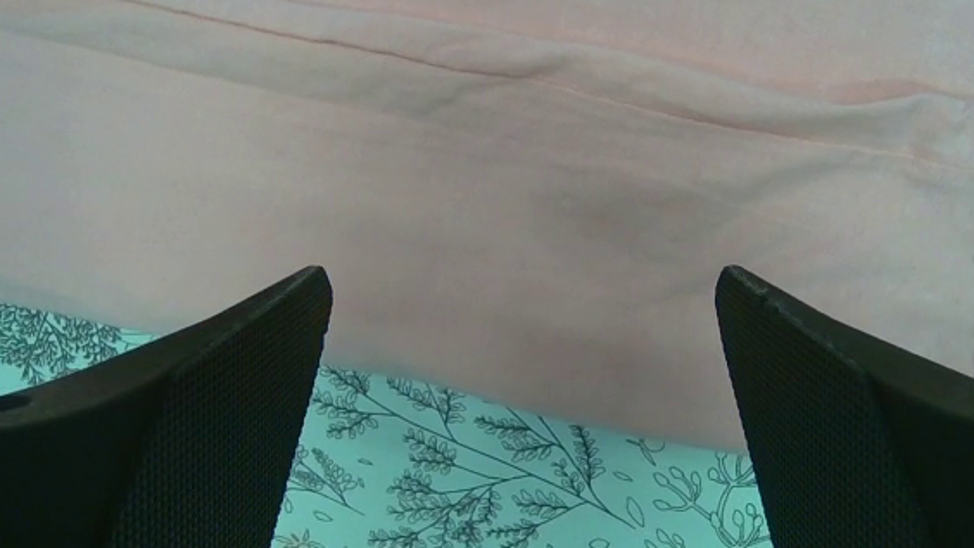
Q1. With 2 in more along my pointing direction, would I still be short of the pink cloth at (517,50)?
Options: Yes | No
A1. Yes

